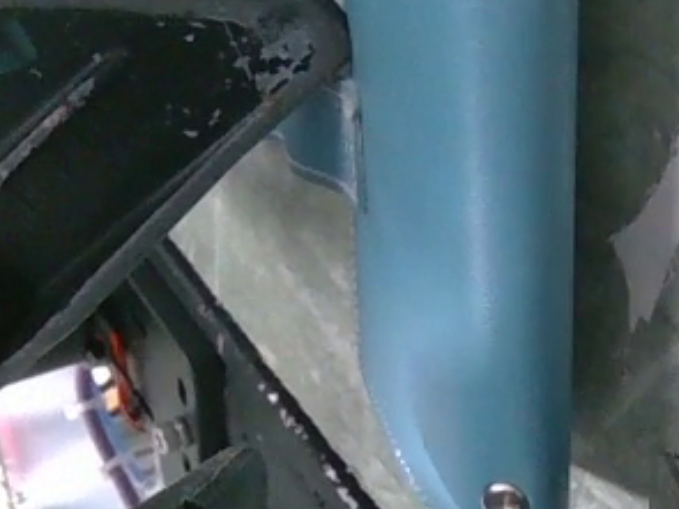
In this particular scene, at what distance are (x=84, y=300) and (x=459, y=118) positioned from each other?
0.260 feet

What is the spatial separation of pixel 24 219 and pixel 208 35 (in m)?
0.042

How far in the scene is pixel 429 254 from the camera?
13.3 centimetres

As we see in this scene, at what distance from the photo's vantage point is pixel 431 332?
13.7cm

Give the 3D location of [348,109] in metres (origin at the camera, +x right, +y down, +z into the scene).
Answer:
(0.002, -0.025, 0.180)

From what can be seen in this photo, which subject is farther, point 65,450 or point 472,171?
point 65,450

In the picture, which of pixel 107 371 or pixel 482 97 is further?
pixel 107 371

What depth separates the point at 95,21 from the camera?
0.165 meters

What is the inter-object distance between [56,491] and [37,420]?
2.20 inches

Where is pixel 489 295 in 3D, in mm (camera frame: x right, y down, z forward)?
(20, 5, 128)

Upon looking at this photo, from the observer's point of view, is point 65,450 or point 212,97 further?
point 65,450

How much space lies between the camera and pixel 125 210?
0.573 ft

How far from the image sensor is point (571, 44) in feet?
0.392

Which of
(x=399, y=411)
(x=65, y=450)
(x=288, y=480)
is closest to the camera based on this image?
(x=399, y=411)

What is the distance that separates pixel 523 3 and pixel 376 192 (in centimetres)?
4.0

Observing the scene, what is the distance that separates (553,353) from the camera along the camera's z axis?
0.131m

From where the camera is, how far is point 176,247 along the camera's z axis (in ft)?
1.084

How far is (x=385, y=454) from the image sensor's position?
23.3 centimetres

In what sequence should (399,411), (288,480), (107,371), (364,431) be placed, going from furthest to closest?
(107,371)
(288,480)
(364,431)
(399,411)

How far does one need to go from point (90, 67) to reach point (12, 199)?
25 mm

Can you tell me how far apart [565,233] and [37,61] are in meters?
0.088

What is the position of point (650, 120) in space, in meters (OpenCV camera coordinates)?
(0.042, -0.018, 0.133)

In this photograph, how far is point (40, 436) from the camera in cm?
63.8
